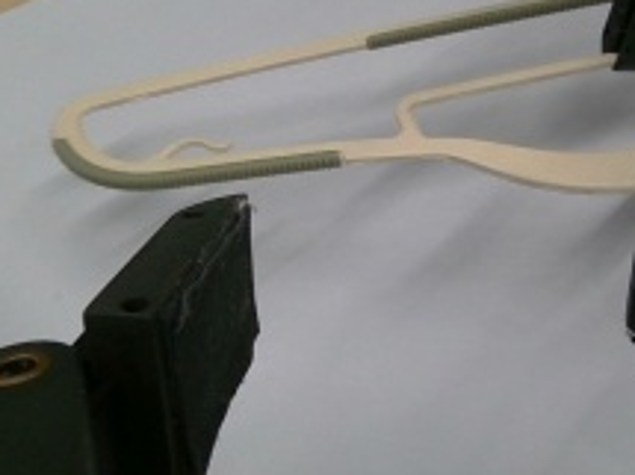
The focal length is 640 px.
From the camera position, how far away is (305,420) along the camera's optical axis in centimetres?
22.0

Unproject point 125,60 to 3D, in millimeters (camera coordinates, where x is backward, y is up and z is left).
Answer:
(-377, 100, 106)

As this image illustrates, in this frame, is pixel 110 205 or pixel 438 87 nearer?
pixel 110 205

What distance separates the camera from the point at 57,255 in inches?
11.14

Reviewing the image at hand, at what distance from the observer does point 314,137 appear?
1.038 ft

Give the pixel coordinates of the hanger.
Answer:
(518,160)

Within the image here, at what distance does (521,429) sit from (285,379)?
8.4 cm

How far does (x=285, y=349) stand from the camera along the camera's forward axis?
0.24 m

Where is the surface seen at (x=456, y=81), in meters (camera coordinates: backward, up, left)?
(-0.336, 0.084, -0.075)

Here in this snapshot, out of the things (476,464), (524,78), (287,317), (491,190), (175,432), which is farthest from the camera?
(524,78)

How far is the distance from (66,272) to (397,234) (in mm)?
136

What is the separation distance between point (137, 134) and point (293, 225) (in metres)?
0.10

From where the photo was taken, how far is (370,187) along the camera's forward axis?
29.0 centimetres

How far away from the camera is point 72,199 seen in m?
0.30

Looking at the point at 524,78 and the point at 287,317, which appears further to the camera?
the point at 524,78

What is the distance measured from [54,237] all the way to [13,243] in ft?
0.06

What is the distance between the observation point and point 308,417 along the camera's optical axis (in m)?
0.22

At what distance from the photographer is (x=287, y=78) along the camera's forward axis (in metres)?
0.35
